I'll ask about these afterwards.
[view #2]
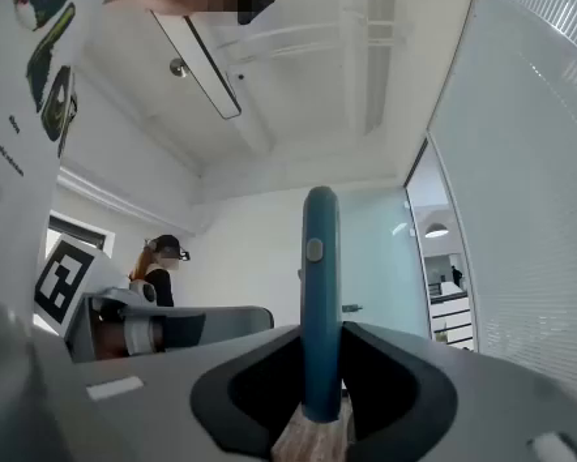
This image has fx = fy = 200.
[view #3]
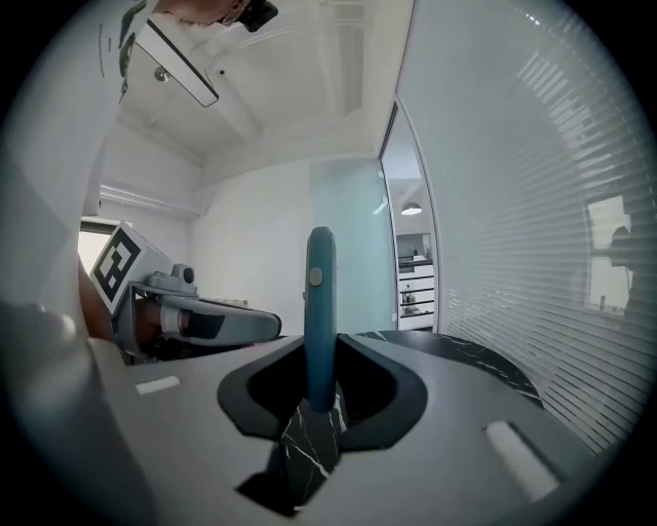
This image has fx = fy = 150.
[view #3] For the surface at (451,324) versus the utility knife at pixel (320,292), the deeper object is the surface at (451,324).
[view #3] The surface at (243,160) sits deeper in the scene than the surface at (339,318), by thirty centimetres.
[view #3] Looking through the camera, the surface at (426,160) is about seventy-nine centimetres away.
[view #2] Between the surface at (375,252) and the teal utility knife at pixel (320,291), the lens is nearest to the teal utility knife at pixel (320,291).
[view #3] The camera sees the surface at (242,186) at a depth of two hundred eight centimetres.
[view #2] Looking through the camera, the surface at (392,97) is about one hundred ninety-four centimetres away.
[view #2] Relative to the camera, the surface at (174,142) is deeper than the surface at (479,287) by two hundred five centimetres.
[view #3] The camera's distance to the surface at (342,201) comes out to one hundred eighty-eight centimetres.
